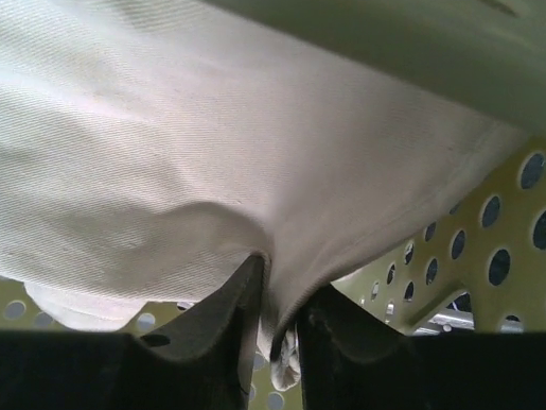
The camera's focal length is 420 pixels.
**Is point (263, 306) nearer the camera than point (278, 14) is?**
Nope

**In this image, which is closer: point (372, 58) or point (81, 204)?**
Point (372, 58)

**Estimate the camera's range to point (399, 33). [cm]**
6.1 cm

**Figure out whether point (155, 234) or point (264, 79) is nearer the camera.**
Point (264, 79)

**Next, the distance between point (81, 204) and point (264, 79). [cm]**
8.1 cm

